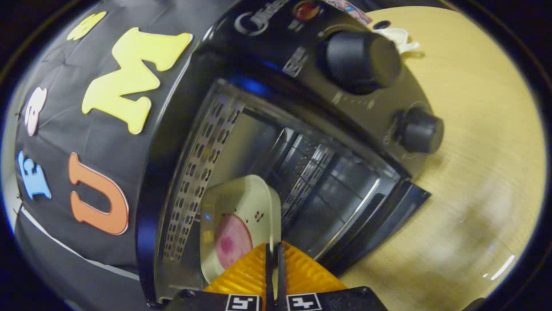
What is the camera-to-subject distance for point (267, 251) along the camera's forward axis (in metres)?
0.114

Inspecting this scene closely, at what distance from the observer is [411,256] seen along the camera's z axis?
109 mm

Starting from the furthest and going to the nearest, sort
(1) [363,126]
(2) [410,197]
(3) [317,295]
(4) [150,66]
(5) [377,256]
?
(4) [150,66] → (5) [377,256] → (2) [410,197] → (1) [363,126] → (3) [317,295]

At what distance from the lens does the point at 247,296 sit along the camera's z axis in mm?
56

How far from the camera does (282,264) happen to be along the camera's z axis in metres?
0.093

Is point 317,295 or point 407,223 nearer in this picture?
point 317,295

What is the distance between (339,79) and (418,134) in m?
0.071

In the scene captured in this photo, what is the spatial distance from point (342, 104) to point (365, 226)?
0.124m

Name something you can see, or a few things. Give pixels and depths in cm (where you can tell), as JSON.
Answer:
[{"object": "plate", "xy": [242, 215], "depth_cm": 18.4}, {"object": "open oven", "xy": [275, 151]}]

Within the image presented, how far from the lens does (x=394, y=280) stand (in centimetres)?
10.8

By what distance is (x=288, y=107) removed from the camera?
8.1cm

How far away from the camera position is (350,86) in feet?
0.238

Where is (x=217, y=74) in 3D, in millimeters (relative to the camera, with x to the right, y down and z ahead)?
(-23, -38, 65)

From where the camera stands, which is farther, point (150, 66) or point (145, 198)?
point (150, 66)

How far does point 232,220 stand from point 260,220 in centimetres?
5.2

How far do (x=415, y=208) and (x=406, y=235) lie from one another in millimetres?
42

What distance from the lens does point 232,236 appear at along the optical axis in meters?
0.184

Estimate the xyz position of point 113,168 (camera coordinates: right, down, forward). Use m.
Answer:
(-0.497, 0.028, 0.399)
